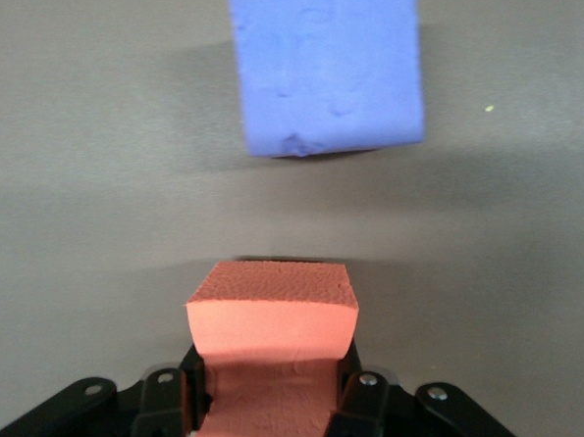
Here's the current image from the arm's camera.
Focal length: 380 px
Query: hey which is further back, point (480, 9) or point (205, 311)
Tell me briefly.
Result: Point (480, 9) is more distant.
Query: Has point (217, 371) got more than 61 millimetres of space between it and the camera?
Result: yes
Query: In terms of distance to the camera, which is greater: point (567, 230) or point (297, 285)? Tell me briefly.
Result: Point (567, 230), by depth.
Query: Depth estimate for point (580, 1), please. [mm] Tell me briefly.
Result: I'd say 173 millimetres.
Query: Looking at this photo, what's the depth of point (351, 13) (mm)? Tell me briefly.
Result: Roughly 123 millimetres.
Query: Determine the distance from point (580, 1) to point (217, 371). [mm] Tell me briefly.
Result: Roughly 226 millimetres in a straight line.
